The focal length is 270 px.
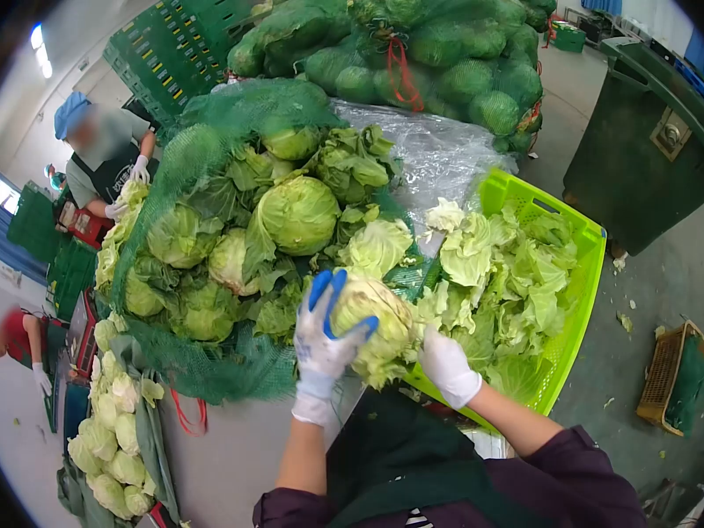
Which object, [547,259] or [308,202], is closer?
[308,202]

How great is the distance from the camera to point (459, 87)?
587mm

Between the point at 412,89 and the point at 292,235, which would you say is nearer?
the point at 292,235

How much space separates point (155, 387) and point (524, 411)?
0.90 metres

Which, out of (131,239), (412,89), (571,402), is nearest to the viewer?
(131,239)

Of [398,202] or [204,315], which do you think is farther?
[398,202]

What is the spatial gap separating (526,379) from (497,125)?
0.68m

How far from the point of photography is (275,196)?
46.7 cm

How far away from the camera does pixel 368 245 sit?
0.55 meters

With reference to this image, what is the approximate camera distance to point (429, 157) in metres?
0.59

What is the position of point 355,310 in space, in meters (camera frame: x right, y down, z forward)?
(0.005, 0.064, 0.363)

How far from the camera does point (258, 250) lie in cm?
50.2

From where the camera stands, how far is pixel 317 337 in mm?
341

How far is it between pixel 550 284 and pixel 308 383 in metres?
0.56

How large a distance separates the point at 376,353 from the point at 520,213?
62.8 centimetres

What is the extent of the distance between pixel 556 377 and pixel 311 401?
53.6 centimetres

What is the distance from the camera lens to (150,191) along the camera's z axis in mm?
415

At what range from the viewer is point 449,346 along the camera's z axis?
368 millimetres

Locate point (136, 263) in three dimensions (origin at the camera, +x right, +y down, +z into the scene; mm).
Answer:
(-442, -7, 423)

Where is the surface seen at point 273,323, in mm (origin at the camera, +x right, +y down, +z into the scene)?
(-152, 112, 495)

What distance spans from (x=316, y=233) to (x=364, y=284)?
164 mm

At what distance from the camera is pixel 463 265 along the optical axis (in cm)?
55.1

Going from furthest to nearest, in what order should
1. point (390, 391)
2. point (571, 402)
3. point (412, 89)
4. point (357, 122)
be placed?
point (571, 402), point (357, 122), point (412, 89), point (390, 391)
